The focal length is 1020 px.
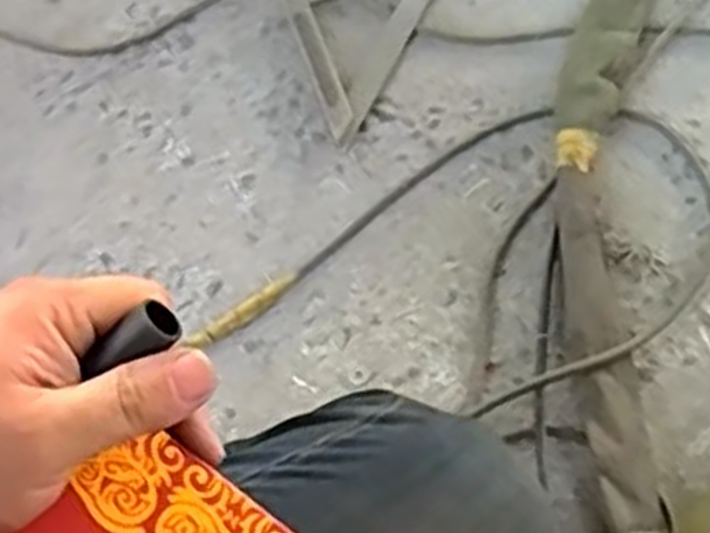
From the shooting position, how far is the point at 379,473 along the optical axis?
0.52 m

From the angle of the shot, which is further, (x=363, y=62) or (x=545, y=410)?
(x=363, y=62)

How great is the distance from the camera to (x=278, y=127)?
0.95 metres

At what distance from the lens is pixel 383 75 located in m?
0.96

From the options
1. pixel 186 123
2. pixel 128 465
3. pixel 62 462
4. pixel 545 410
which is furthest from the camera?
pixel 186 123

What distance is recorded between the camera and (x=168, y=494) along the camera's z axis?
366 mm

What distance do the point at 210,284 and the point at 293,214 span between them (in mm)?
98

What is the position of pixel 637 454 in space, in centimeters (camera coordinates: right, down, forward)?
(22.4, 14.9, 81.8)

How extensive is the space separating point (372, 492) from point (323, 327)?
37.1cm

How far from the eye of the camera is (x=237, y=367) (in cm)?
86.3

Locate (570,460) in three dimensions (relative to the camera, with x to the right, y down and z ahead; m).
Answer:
(0.173, 0.155, 0.828)

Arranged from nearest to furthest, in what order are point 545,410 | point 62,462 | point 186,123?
1. point 62,462
2. point 545,410
3. point 186,123

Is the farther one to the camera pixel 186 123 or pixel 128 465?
pixel 186 123

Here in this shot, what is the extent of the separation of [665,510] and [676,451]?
59 mm

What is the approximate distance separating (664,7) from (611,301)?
1.050 ft

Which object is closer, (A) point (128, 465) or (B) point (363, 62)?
(A) point (128, 465)

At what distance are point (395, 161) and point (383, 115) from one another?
0.160 feet

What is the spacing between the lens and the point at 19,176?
928 mm

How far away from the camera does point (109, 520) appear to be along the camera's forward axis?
0.36 meters

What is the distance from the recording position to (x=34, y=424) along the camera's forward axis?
314 mm

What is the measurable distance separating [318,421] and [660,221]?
0.47 metres

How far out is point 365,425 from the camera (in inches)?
21.80

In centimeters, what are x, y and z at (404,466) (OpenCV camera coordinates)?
(2.5, 10.2, 52.5)
